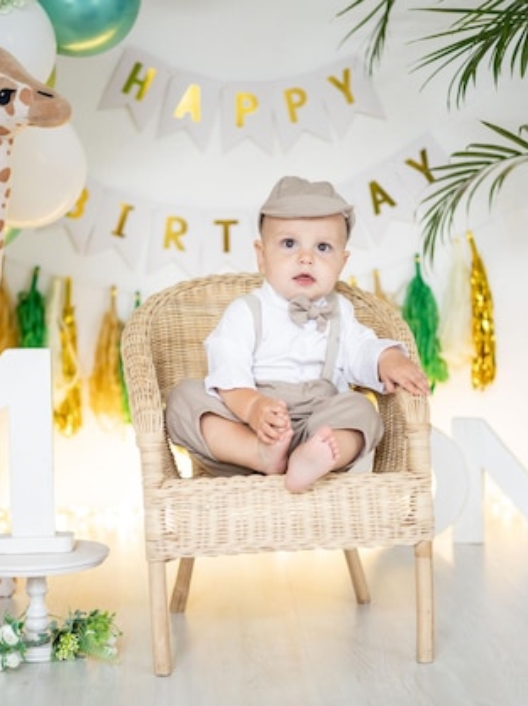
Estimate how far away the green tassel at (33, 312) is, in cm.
357.0
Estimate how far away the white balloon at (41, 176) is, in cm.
295.9
